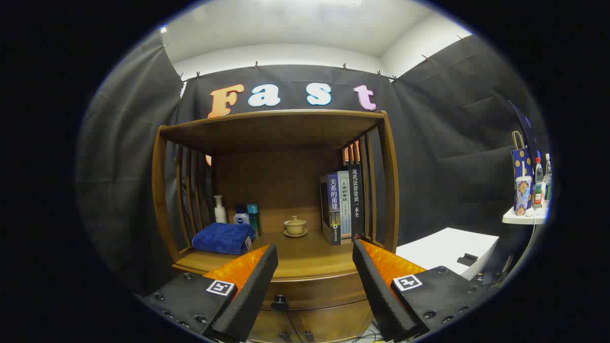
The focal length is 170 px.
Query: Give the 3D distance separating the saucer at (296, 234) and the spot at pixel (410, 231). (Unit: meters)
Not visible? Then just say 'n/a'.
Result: 1.188
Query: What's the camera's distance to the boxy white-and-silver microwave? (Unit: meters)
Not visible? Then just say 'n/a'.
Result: n/a
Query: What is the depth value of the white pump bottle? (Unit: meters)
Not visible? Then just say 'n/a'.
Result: 0.652
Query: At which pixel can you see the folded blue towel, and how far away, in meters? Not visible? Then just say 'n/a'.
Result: (223, 237), 0.461 metres
